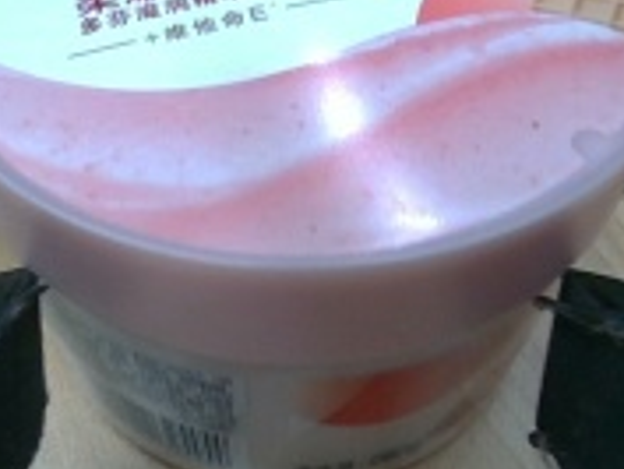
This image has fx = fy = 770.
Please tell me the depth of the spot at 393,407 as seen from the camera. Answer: Maybe 10.3 cm.
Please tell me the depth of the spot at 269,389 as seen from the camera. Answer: Maybe 9.4 cm.
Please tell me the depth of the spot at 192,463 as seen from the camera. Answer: Maybe 12.0 cm.
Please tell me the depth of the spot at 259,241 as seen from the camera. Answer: Maybe 7.6 cm.
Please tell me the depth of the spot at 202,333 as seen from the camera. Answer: Maybe 8.3 cm.
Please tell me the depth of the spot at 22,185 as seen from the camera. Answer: Maybe 7.8 cm.
